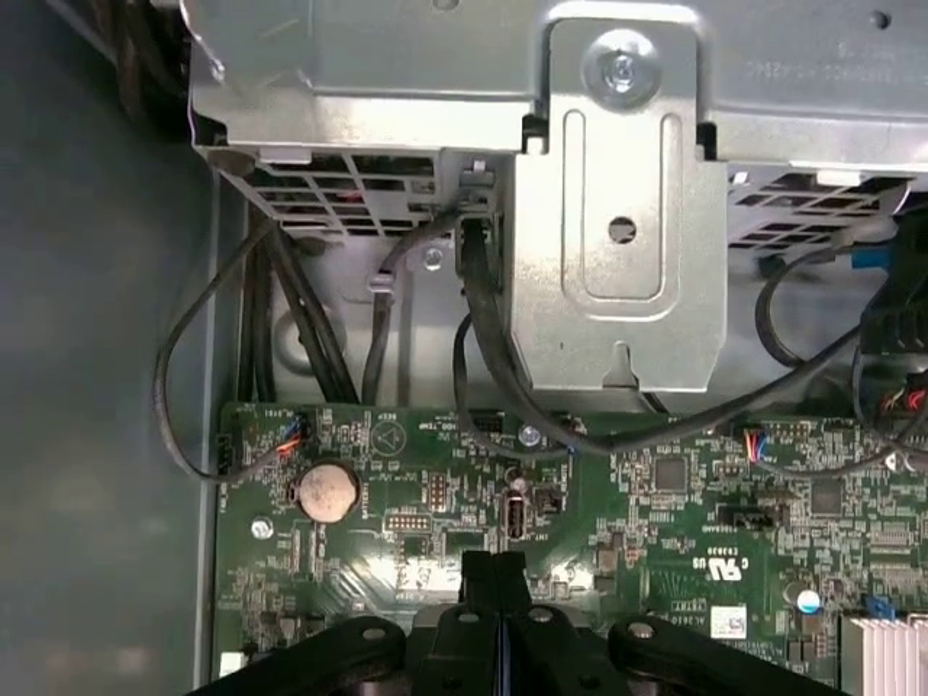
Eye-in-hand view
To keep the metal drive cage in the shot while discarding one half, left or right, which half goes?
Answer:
left
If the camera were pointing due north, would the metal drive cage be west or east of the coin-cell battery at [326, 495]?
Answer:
east
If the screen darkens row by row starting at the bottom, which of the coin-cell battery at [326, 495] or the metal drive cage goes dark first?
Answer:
the coin-cell battery
